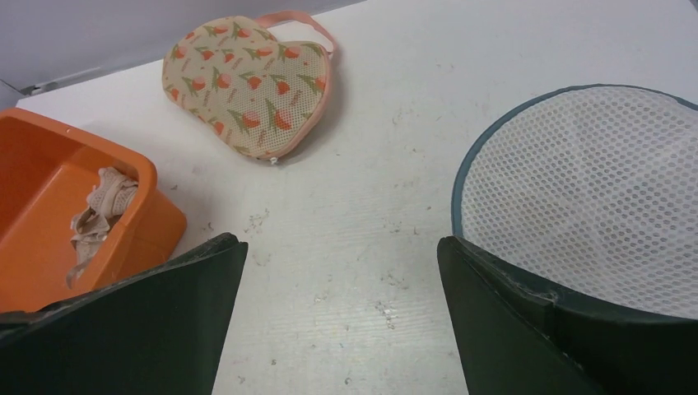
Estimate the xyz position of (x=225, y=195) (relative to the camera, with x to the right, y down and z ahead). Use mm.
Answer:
(-156, -2, 462)

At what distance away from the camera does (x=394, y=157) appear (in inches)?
16.26

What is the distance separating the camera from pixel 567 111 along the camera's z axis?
0.765ft

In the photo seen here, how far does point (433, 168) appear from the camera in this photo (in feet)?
1.289

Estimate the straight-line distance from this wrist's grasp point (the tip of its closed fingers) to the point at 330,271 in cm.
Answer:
23.5

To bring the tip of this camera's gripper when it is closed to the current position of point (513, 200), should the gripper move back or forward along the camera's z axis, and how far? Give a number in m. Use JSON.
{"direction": "forward", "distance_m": 0.087}

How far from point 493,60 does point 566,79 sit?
85 mm

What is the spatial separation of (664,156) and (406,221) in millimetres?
216

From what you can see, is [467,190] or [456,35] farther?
[456,35]

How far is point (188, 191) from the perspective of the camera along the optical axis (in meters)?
0.483

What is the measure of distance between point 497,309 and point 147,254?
1.307ft

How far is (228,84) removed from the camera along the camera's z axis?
0.476 metres

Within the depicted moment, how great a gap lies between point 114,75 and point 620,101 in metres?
0.774

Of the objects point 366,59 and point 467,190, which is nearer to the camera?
point 467,190

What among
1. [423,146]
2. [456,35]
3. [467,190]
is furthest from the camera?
[456,35]

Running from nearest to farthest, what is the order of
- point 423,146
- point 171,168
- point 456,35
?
1. point 423,146
2. point 456,35
3. point 171,168

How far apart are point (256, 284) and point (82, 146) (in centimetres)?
29.3

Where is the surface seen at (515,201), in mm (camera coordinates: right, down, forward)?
(112, 3, 235)

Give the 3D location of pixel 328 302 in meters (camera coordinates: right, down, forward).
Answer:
(-0.018, 0.107, 0.361)

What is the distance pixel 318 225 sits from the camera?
404mm

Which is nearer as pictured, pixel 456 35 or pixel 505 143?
pixel 505 143

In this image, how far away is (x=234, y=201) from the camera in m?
0.453

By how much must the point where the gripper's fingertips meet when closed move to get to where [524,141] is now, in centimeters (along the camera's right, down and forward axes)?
(12.4, -5.6, 9.2)

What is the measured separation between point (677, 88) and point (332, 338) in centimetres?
42.4

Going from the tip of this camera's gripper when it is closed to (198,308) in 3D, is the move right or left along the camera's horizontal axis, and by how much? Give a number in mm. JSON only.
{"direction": "left", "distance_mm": 41}

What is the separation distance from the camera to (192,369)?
101 millimetres

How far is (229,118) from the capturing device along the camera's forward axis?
458mm
